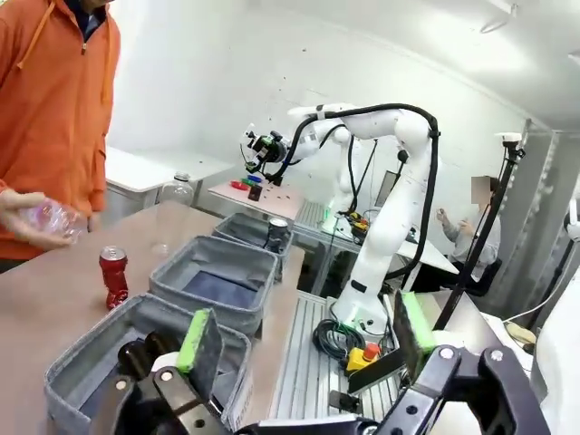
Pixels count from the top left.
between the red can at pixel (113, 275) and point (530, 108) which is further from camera Point (530, 108)
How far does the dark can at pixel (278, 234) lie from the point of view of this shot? About 1.015 m
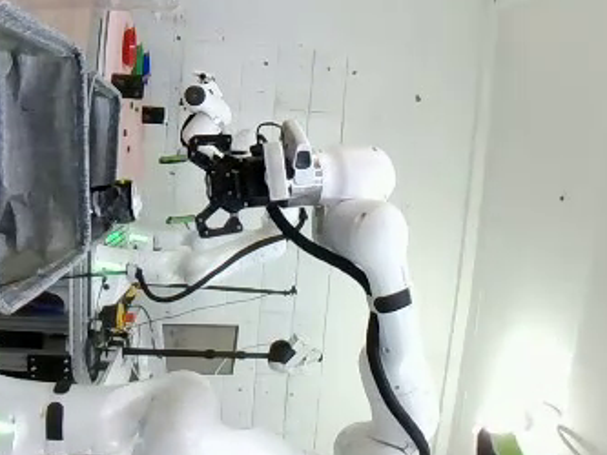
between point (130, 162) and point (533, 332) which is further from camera Point (533, 332)
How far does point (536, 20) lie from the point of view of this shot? About 3.047 m
